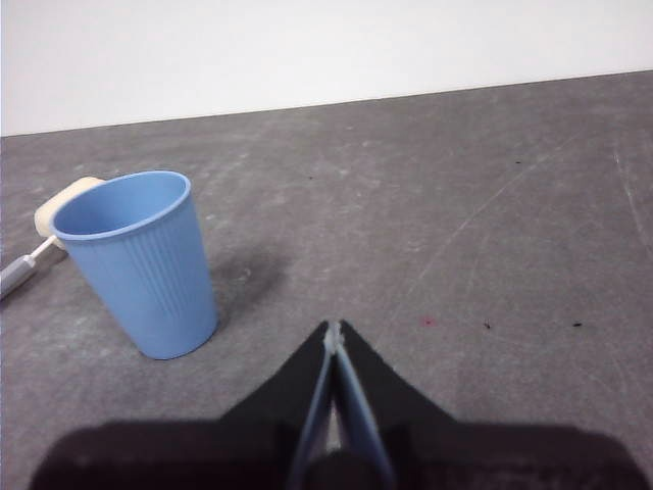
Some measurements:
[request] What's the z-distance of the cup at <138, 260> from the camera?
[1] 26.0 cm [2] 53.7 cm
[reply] [1]
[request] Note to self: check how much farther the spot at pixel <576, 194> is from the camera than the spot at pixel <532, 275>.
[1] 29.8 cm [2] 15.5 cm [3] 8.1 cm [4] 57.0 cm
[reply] [3]
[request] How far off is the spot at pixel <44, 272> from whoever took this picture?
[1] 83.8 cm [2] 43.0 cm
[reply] [2]
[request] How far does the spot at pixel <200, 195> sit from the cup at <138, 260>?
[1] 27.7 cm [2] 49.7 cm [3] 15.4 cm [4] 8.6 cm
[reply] [1]
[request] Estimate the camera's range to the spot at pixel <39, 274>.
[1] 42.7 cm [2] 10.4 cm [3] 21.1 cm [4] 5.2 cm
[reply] [1]
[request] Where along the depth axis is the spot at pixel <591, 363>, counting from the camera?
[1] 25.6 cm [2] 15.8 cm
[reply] [1]
